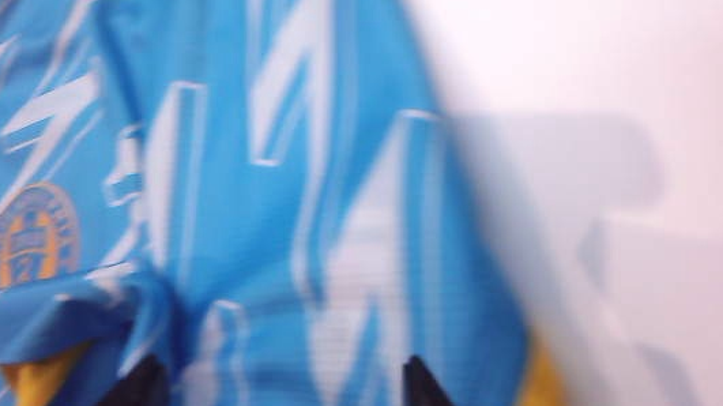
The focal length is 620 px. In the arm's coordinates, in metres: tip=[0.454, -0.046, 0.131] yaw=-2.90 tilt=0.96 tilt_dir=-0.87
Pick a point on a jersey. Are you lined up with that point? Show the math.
Jersey: at (256, 154)
Where the gripper would land, going straight down: (491, 355)
Gap right in the image ≈ -0.088 m
Gap up in the image ≈ 0.067 m
Image right, in the arm's axes = (cos(yaw), sin(yaw)) = (cos(-2.90), sin(-2.90)) = (-0.971, -0.239)
Image up, in the arm's axes = (-sin(yaw), cos(yaw)) = (0.239, -0.971)
Move = gap right × image right + gap up × image up = -0.088 × (-0.971, -0.239) + 0.067 × (0.239, -0.971) = (0.101, -0.044) m
New position = tip + move = (0.454, -0.046) + (0.101, -0.044) = (0.555, -0.090) m
Distance to move = √(0.101² + (-0.044)²) = 0.110 m
Lined up (within 0.02 m)? 0.110 ≥ 0.02, so no
